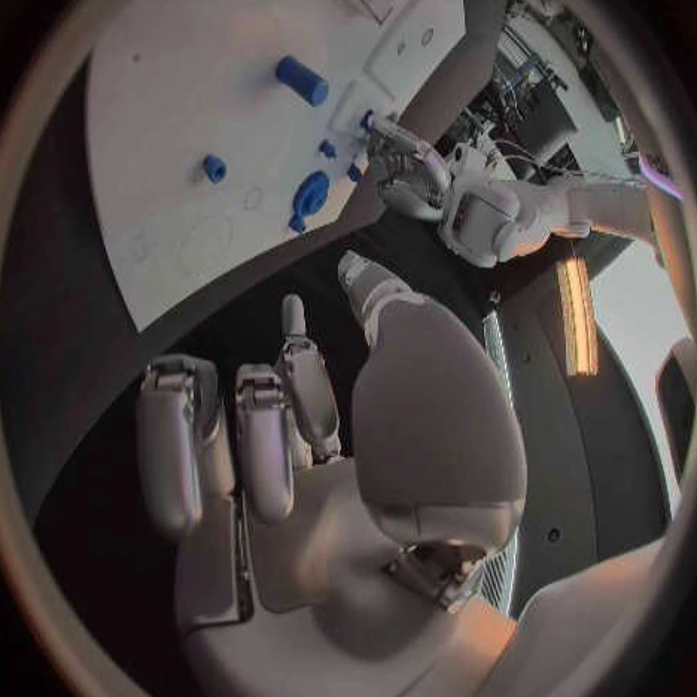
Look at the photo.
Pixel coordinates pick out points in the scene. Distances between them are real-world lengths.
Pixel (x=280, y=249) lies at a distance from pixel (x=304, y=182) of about 127 millimetres.
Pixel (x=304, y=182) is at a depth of 216 millimetres.
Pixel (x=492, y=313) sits 2303 millimetres from the camera.
